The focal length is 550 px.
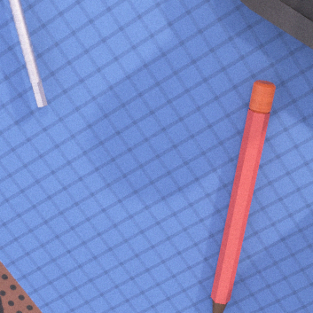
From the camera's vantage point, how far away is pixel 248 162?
0.725 feet

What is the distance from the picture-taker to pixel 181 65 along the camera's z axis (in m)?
0.220

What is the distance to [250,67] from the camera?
0.216 m

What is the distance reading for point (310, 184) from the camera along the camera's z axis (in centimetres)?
22.9

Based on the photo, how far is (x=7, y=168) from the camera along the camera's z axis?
0.247 meters

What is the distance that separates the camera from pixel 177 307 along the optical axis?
10.19 inches

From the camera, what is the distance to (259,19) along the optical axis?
0.687 ft

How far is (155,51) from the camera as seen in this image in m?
0.220

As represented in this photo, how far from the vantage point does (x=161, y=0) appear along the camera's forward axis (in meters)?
0.213
